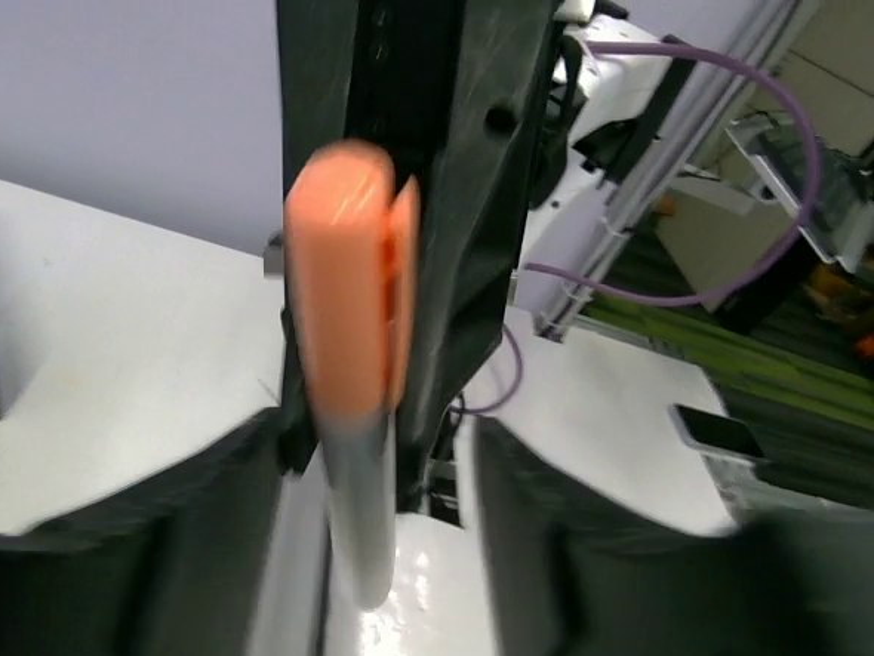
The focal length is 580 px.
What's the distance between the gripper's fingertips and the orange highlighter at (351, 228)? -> Around 0.08 m
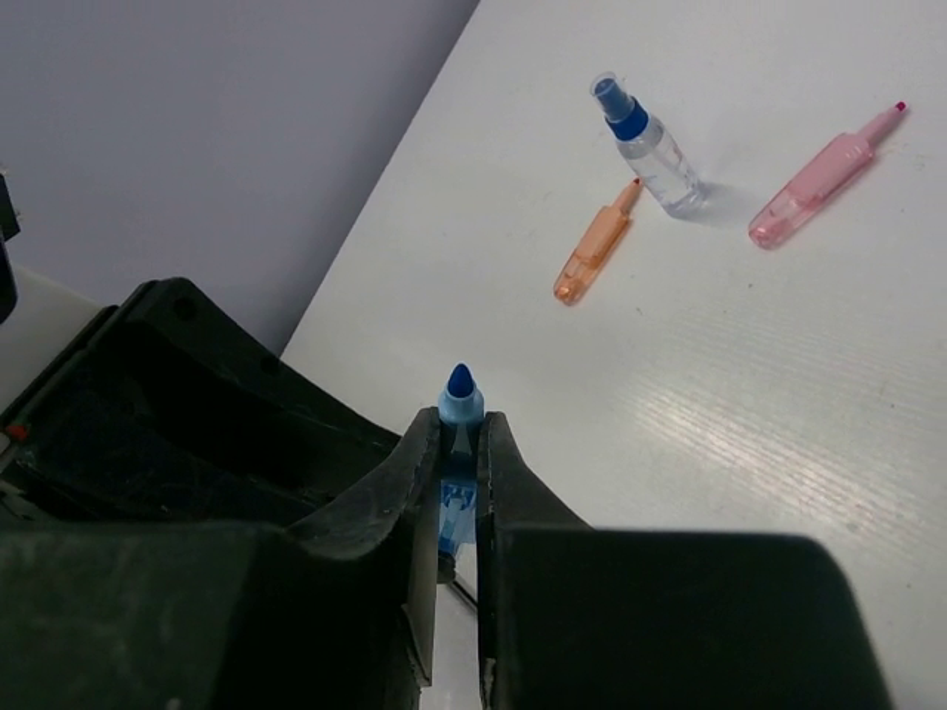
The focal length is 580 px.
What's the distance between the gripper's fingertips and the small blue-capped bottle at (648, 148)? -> Around 0.29 m
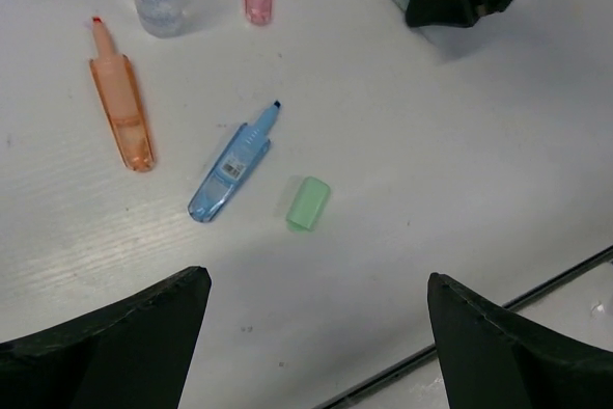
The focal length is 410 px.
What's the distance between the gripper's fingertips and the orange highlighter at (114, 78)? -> Around 0.24 m
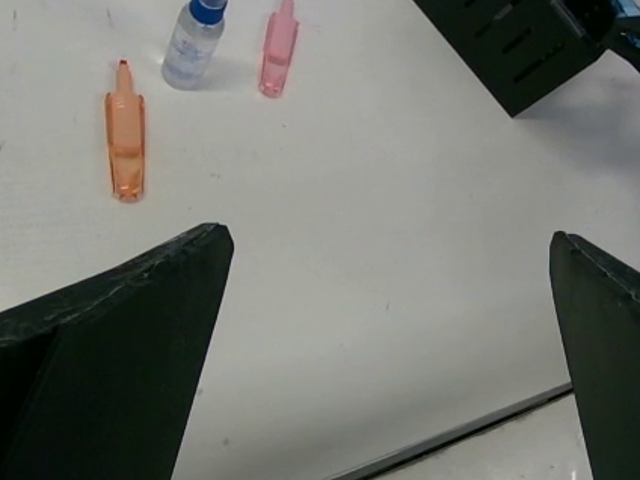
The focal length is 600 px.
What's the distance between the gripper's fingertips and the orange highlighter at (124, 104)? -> Around 0.36 m
